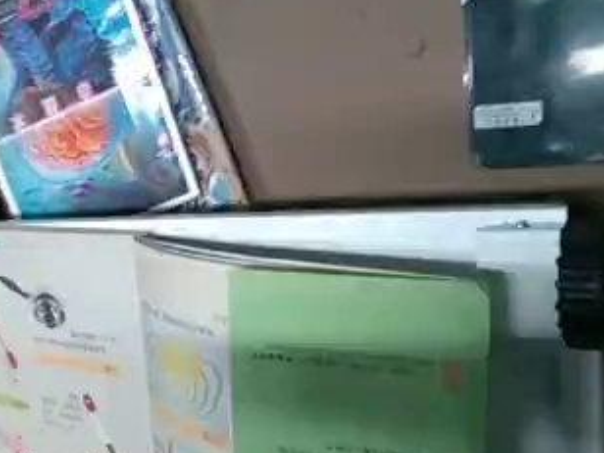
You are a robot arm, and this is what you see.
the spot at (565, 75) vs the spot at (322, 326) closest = spot at (322, 326)
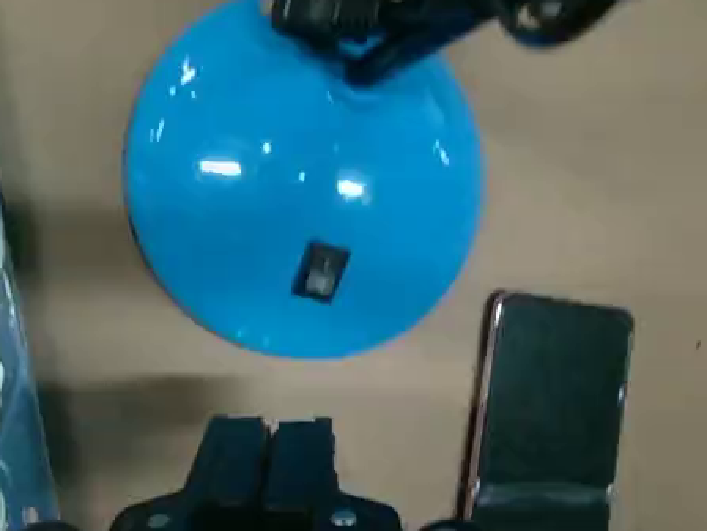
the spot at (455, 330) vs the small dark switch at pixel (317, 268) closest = small dark switch at pixel (317, 268)
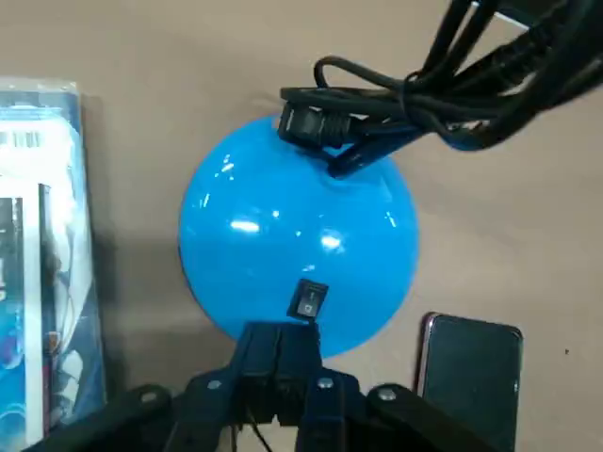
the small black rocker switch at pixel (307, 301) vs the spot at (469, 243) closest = small black rocker switch at pixel (307, 301)
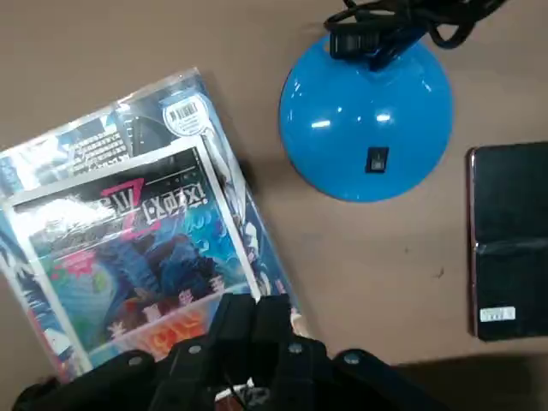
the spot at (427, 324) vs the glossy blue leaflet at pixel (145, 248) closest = glossy blue leaflet at pixel (145, 248)
